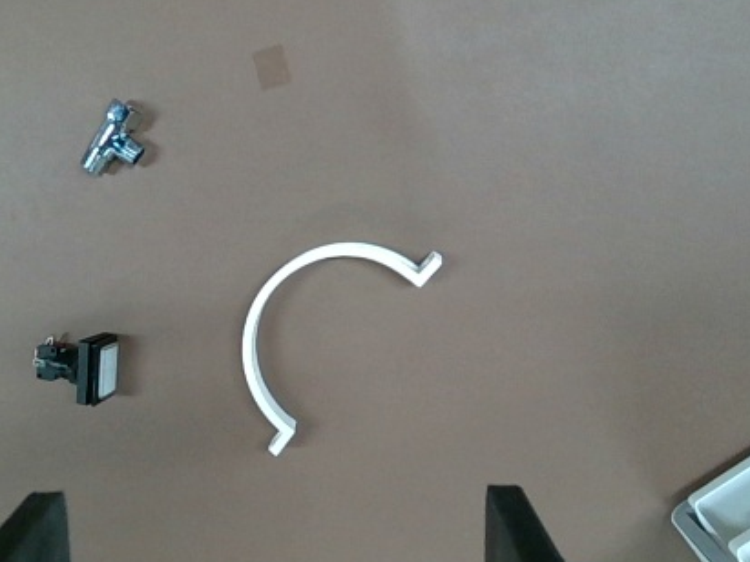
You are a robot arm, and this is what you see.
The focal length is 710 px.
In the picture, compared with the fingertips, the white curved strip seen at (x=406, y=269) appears higher.
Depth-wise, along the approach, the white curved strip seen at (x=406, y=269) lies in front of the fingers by 14.2 inches.
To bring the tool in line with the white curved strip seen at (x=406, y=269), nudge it right.
